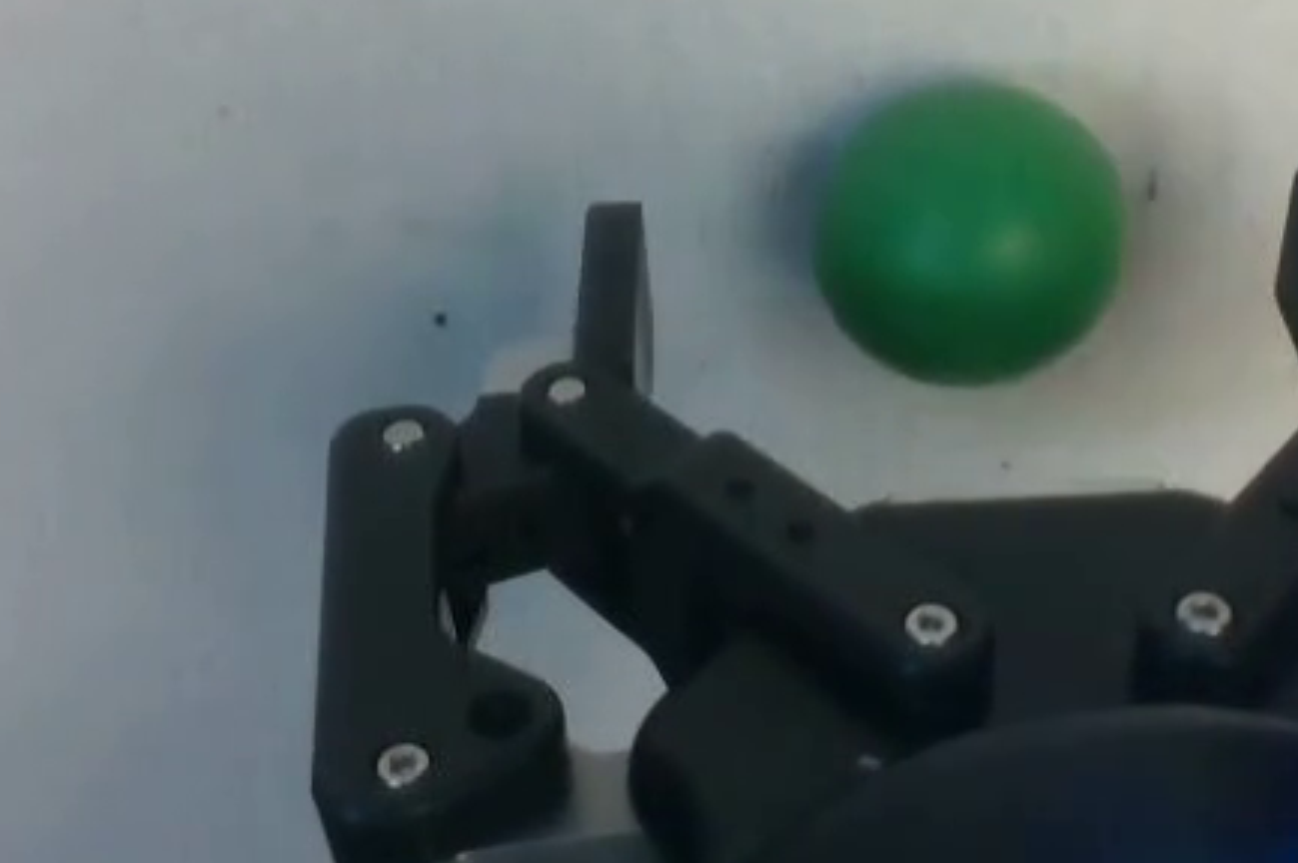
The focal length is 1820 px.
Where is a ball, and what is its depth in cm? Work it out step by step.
Pixel: (966, 226)
Opposite edges: (817, 282), (1120, 176)
Apparent span = √((1120 - 817)² + (282 - 176)²) = 321 px
Real span ≈ 4.4 cm
Depth = focal length · real span / apparent span = 1820 · 4.4 / 321 = 24.9 cm
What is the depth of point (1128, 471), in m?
0.311
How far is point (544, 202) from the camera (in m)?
0.279
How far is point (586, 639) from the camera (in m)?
0.335
